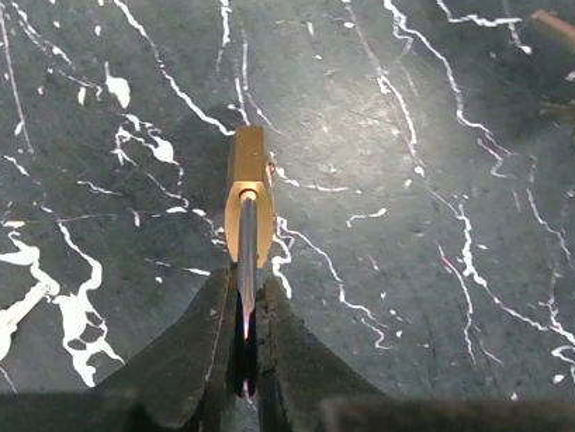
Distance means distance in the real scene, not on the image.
The spot at 453,290 and the spot at 279,141 are 8.1cm apart.
Going straight from the spot at 504,20 to the spot at 106,342 covers 16.2cm.
Seen from the camera, the spot at 176,0 lies at a depth of 16.8cm.
From where the picture was taken, the spot at 273,286 is about 12.8cm away.
